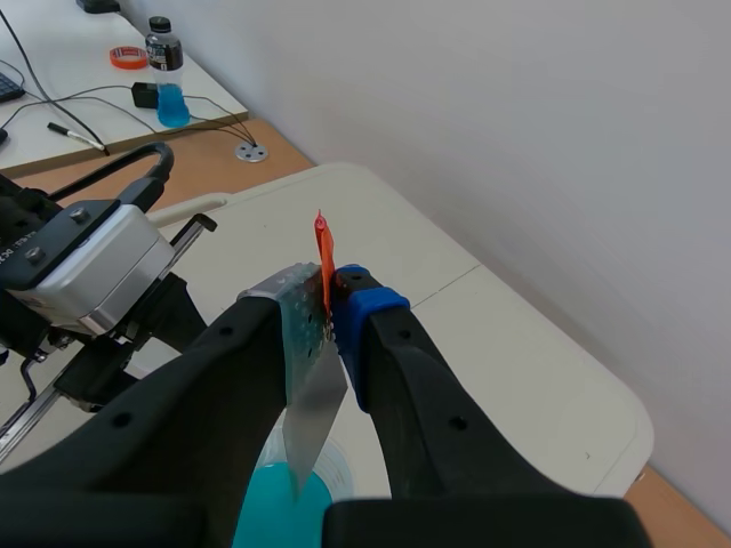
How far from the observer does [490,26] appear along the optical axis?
590 mm

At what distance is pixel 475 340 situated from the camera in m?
0.506

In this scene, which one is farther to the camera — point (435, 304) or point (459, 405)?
point (435, 304)

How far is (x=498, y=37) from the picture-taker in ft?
1.930

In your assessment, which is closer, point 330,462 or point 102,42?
point 330,462

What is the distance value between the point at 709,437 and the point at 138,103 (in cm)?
124.4

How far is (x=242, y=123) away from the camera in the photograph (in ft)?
3.535

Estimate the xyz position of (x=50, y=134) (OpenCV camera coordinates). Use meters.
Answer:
(-0.663, -0.284, 0.909)

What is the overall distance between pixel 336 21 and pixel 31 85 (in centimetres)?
74.6

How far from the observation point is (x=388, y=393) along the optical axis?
85 mm

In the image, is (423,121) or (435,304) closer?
(435,304)

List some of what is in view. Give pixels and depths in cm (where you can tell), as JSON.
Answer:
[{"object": "plate", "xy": [312, 412]}, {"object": "tape roll", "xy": [126, 56], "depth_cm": 114.9}, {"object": "handle", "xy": [326, 256]}]

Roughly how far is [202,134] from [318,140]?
0.903 ft

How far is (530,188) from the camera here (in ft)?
2.125

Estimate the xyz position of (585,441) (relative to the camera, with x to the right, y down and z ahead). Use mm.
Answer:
(215, 172, 448)

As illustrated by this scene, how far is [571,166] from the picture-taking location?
589 millimetres

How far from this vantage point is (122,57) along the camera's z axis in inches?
45.09

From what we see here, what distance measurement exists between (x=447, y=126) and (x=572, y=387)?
1.423 ft
